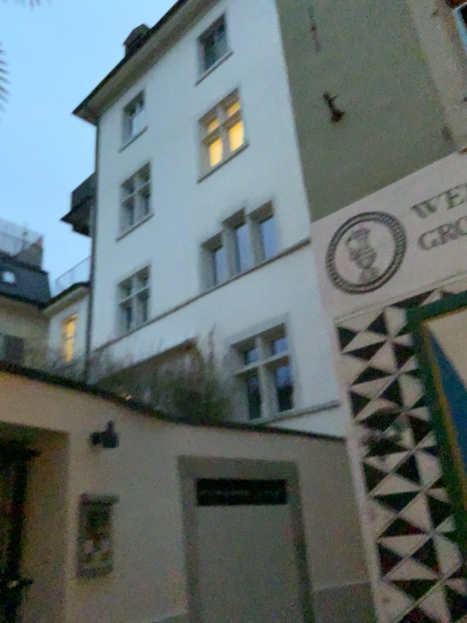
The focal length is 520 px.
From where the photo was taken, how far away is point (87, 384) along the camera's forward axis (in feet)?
14.8

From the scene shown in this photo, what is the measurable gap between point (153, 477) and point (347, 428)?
2.04 metres

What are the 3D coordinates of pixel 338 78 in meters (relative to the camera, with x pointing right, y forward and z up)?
(0.97, 4.81, 2.09)

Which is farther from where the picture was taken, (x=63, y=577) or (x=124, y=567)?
(x=124, y=567)

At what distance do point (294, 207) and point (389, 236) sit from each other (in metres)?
1.08

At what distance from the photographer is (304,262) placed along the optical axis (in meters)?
4.89

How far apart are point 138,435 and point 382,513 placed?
2319 millimetres

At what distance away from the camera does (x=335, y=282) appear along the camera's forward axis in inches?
174

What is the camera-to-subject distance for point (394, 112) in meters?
4.41

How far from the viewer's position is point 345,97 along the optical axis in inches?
187

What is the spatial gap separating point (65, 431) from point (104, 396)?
0.55 meters

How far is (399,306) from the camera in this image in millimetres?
3932

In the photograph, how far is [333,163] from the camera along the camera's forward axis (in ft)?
15.5

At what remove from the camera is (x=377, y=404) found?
3861 mm

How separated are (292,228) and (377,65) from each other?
160cm

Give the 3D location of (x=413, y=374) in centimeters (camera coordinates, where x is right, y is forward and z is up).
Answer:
(129, 371, -50)

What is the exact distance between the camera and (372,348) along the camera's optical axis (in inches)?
158

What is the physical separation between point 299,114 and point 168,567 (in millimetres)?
4400

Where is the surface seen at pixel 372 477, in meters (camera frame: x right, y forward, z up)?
(1.01, 3.76, -1.24)
